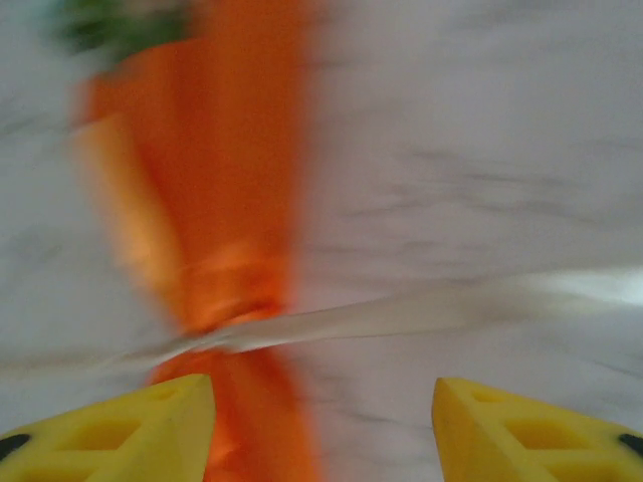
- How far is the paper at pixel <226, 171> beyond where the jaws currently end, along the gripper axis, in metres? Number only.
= 0.175
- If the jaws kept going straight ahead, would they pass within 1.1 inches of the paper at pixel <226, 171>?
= No
